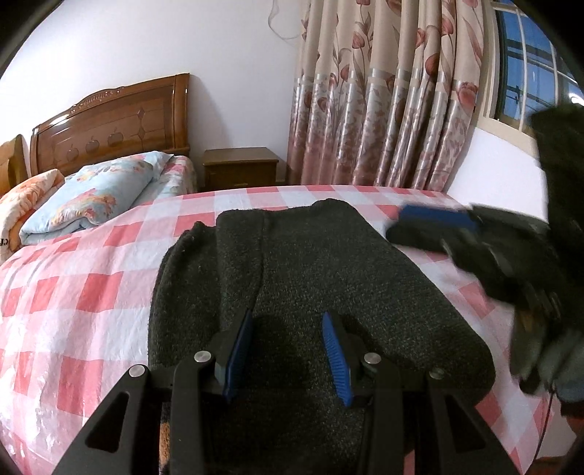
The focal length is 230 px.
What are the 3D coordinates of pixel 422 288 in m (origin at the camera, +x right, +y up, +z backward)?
(0.097, -0.024, -0.140)

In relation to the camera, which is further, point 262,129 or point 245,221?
point 262,129

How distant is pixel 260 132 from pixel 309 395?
66.70 inches

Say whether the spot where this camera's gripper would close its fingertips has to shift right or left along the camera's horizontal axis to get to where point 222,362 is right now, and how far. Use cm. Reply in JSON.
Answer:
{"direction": "left", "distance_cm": 2.3}

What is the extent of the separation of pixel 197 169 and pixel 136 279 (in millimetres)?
1409

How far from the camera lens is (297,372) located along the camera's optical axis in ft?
0.333

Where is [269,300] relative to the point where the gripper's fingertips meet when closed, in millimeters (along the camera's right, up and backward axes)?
(-12, 6, -10)

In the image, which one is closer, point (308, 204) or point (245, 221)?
point (245, 221)

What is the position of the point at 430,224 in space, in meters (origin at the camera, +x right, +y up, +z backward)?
(0.082, 0.017, -0.111)

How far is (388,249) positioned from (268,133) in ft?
5.245

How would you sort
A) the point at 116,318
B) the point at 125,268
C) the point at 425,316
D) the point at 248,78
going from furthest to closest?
the point at 248,78
the point at 125,268
the point at 116,318
the point at 425,316

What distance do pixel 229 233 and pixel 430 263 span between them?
265 mm

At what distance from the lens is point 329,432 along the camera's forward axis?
0.246 feet

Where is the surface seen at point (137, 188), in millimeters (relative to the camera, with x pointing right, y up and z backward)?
(-630, 274, -758)

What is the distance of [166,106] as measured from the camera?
1.077m

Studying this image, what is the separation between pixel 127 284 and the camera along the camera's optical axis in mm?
193

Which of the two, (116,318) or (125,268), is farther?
(125,268)

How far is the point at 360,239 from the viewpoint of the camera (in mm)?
196

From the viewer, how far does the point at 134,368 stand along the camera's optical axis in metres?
0.062

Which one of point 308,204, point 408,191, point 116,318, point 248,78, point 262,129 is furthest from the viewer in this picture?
point 262,129

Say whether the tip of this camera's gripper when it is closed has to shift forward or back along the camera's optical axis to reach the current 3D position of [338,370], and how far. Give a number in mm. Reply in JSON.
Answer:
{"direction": "back", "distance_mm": 50}

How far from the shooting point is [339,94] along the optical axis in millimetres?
858

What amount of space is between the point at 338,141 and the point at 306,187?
689 mm

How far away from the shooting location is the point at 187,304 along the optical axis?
0.139 m

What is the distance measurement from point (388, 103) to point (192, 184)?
106.7cm

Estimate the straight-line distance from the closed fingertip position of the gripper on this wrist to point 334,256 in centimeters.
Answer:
6.8

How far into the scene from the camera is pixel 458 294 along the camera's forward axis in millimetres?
222
